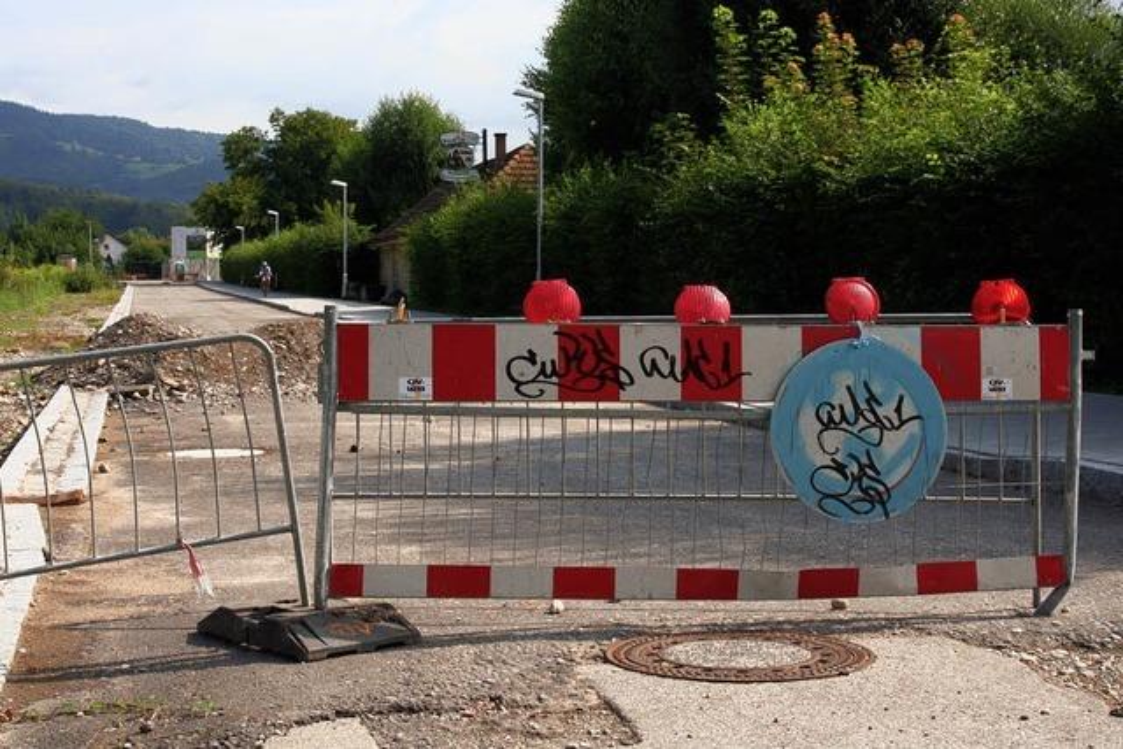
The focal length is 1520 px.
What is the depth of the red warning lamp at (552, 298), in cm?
709.0
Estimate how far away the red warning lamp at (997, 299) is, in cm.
728.9
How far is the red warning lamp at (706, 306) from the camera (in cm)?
695.7
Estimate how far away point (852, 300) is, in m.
7.396
